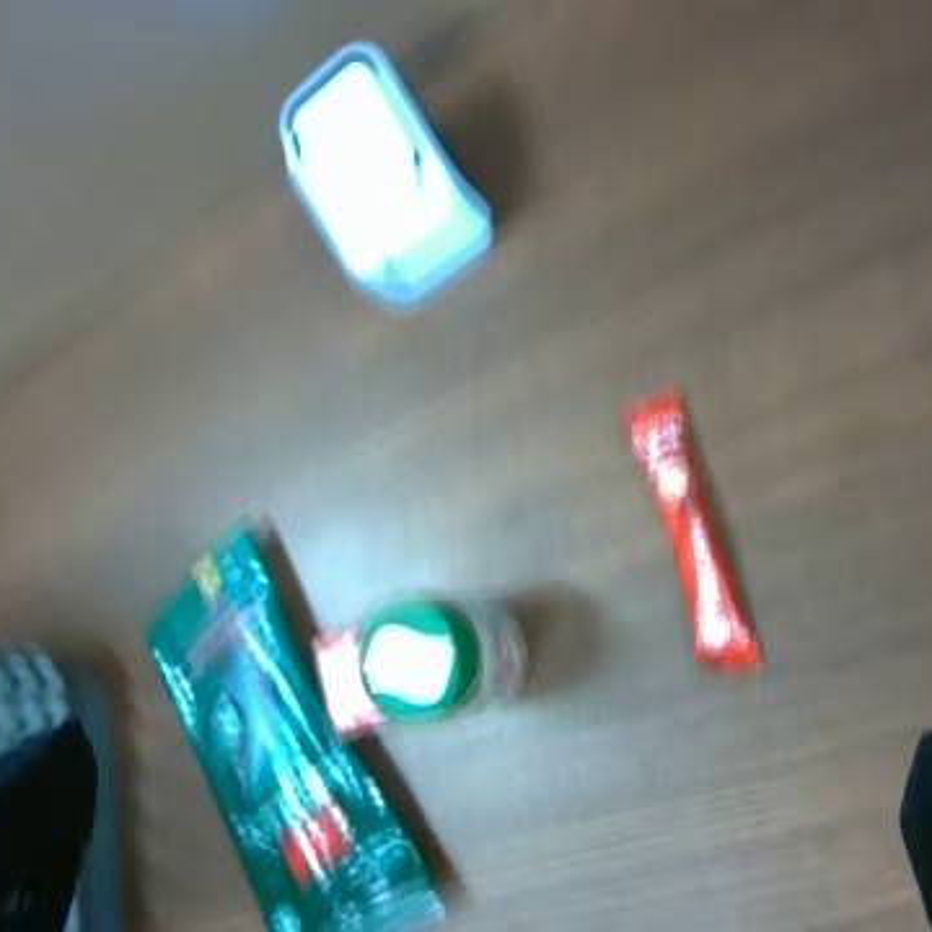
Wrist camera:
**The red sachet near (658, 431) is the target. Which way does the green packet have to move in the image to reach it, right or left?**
right

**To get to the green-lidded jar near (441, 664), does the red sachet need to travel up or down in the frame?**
down

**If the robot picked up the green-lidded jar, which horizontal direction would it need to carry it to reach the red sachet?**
right

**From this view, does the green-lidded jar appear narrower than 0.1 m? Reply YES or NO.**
YES

